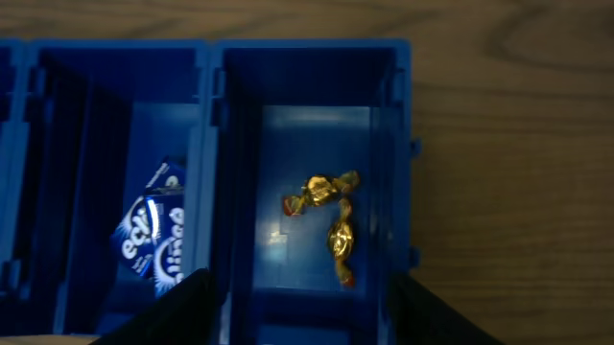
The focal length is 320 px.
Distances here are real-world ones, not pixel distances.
Going straight from pixel column 262, row 212 to pixel column 317, row 127 covers 2.9 in.
Going straight from pixel column 370, row 35 to pixel column 207, row 145 covers 6.3 in.
Going straight from pixel column 507, row 124 to pixel column 565, row 57 covers 2.6 in.
In the depth comparison of pixel column 370, row 35 and pixel column 207, row 145, the closer one is pixel column 207, row 145.
The range from the camera to pixel column 317, row 127 is 9.1 in.
The camera sees pixel column 507, row 124 at a depth of 8.9 in.
The distance from the camera to pixel column 565, row 57 comes out to 9.0 in.
The distance from the camera to pixel column 265, row 119 comes out to 9.2 in.
